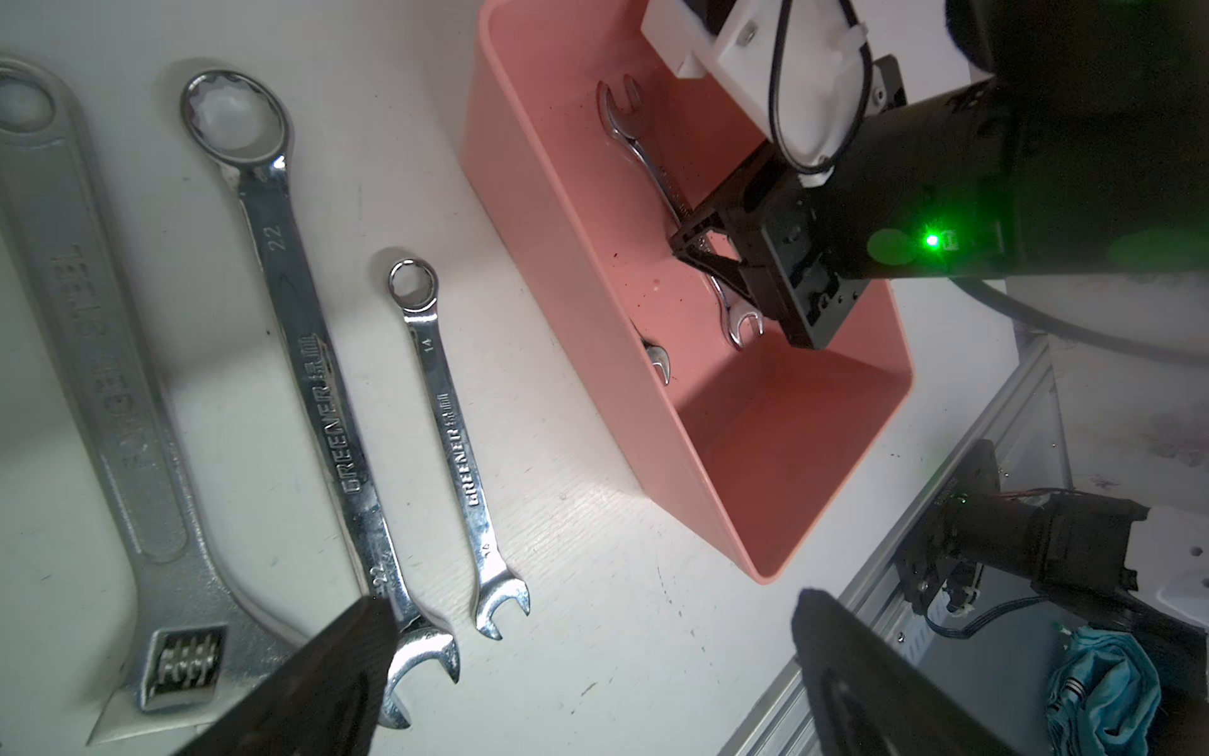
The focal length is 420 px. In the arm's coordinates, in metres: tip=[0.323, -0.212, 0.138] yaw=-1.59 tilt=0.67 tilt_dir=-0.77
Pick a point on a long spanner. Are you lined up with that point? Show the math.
Long spanner: pixel (203, 654)
Going straight down, the gripper lands at: (477, 485)
Offset right in the image ≈ -0.099 m
Offset up in the image ≈ -0.046 m
Image right, in the arm's axes = (cos(yaw), sin(yaw)) = (cos(-1.59), sin(-1.59)) = (-0.019, -1.000)
Image up, in the arm's axes = (-sin(yaw), cos(yaw)) = (1.000, -0.019)
Move = offset right * image right + offset up * image up = -0.099 * (-0.019, -1.000) + (-0.046) * (1.000, -0.019) = (-0.044, 0.100) m
New position = tip + move = (0.323, -0.212) + (-0.044, 0.100) = (0.279, -0.112) m
Length of the move = sqrt((-0.044)^2 + 0.100^2) = 0.109 m
Lined up (within 0.02 m)? 0.109 >= 0.02, so no
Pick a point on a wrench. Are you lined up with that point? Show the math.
Wrench: pixel (413, 276)
Going straight down, the gripper lands at: (477, 485)
Offset right in the image ≈ -0.029 m
Offset up in the image ≈ 0.090 m
Image right, in the arm's axes = (cos(yaw), sin(yaw)) = (cos(-1.59), sin(-1.59)) = (-0.019, -1.000)
Image up, in the arm's axes = (-sin(yaw), cos(yaw)) = (1.000, -0.019)
Move = offset right * image right + offset up * image up = -0.029 * (-0.019, -1.000) + 0.090 * (1.000, -0.019) = (0.091, 0.027) m
New position = tip + move = (0.323, -0.212) + (0.091, 0.027) = (0.414, -0.185) m
Length of the move = sqrt(0.091^2 + 0.027^2) = 0.095 m
Lined up (within 0.02 m)? 0.095 >= 0.02, so no
